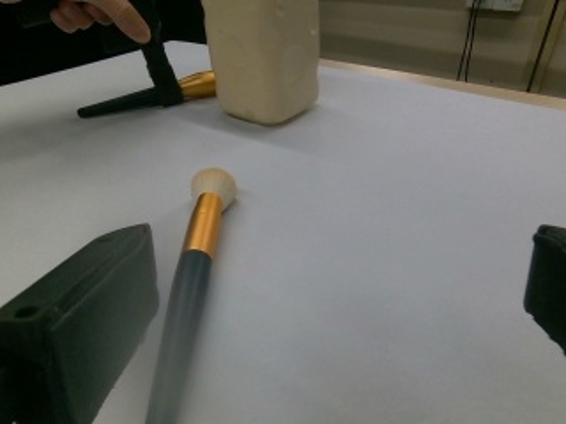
Measured from the camera, the farther of the spot at (457,350) and the cup located at (264,53) is the cup located at (264,53).
Comparing how far the spot at (103,338) and the spot at (448,209) are from the camera, the nearer is the spot at (103,338).
In camera coordinates, the spot at (121,94) has a depth of 45.3 cm.
In this image, the spot at (46,89) is behind the spot at (149,126) by roughly 11.0 cm.
Straight-line distance, the cup located at (264,53) to the spot at (448,209): 19.0 cm.
The 3D distance between the spot at (103,338) and the spot at (121,94) comes to 44.3 cm.
